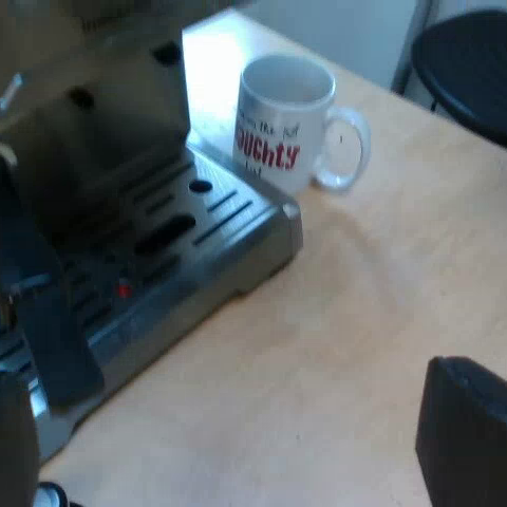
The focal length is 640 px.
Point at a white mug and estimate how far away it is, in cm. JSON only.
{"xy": [287, 111], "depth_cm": 50.9}
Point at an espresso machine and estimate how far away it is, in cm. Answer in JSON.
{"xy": [55, 231], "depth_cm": 45.6}
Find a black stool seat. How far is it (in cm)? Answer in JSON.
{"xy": [477, 58], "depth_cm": 112.9}
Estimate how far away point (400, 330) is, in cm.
48.6
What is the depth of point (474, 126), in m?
1.006
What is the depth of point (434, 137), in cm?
65.3
